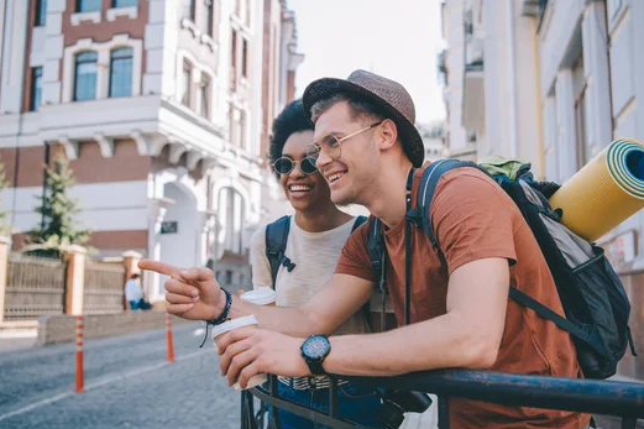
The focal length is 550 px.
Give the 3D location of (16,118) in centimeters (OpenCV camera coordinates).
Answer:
(-1375, -434, 2509)

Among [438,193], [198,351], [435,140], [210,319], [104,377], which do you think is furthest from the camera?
[435,140]

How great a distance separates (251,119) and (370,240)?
32.0m

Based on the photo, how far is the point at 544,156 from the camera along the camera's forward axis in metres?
11.1

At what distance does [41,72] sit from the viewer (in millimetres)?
25668

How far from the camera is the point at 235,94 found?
30.6 m

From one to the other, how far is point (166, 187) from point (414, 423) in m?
23.2

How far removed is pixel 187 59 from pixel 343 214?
24.0 metres

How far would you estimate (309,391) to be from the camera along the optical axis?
2.22 m

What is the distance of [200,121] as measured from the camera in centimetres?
2508

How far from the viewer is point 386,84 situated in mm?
1868

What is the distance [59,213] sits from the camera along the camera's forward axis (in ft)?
71.3

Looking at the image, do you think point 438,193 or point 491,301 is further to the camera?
point 438,193

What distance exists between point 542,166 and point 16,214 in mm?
22569

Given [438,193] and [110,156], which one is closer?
[438,193]

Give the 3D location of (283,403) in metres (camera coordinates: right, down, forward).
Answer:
(-0.11, 0.55, 1.59)

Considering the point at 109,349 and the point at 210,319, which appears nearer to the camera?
the point at 210,319

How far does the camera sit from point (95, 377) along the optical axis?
878 centimetres

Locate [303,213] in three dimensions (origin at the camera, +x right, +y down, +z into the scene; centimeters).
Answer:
(-9, -1, 255)

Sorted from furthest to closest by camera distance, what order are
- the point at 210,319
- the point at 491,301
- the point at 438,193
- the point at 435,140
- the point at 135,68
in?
the point at 435,140 > the point at 135,68 > the point at 210,319 > the point at 438,193 > the point at 491,301

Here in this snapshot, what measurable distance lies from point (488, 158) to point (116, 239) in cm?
2319

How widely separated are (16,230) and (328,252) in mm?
21956

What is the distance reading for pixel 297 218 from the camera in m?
2.59
